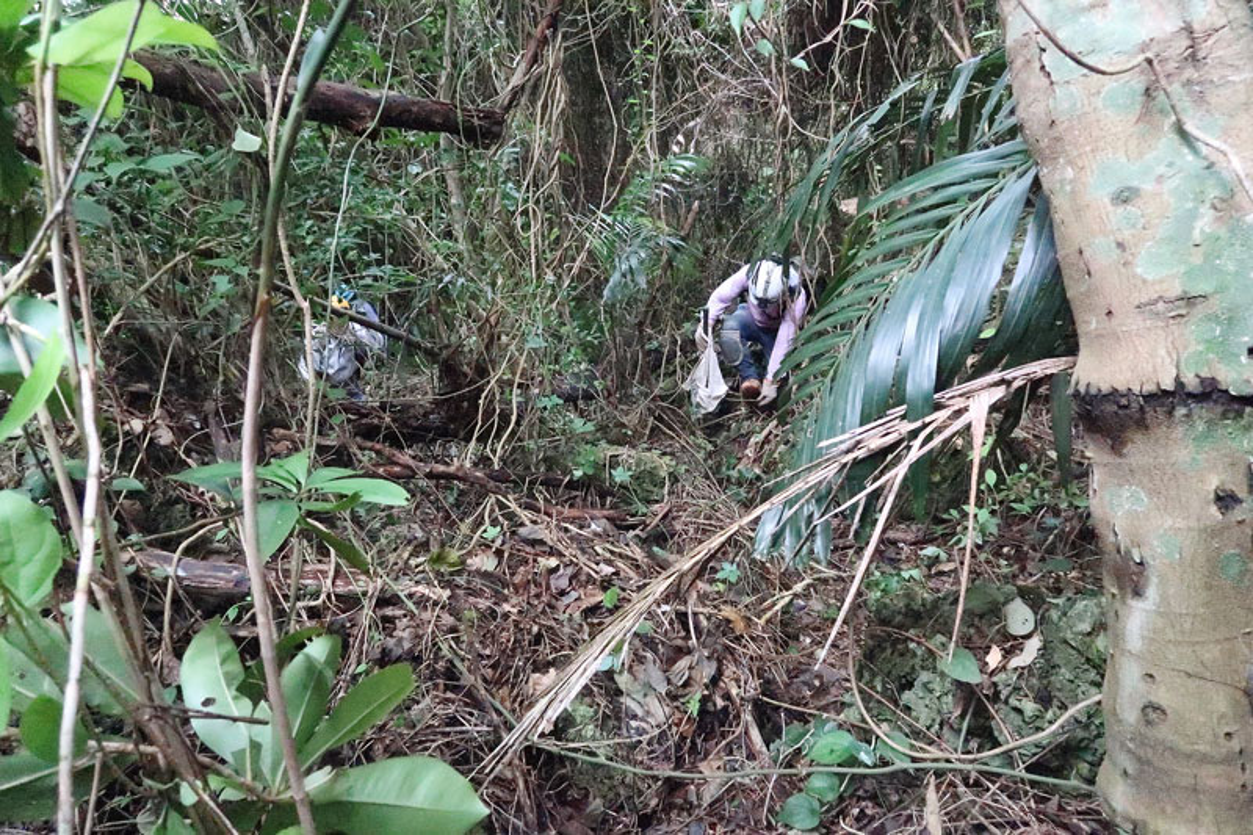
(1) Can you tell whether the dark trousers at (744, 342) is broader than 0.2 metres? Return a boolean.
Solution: True
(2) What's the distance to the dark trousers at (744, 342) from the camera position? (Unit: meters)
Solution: I'd say 4.01 metres.
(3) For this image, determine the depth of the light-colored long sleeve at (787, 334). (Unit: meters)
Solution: I'd say 3.71 metres.
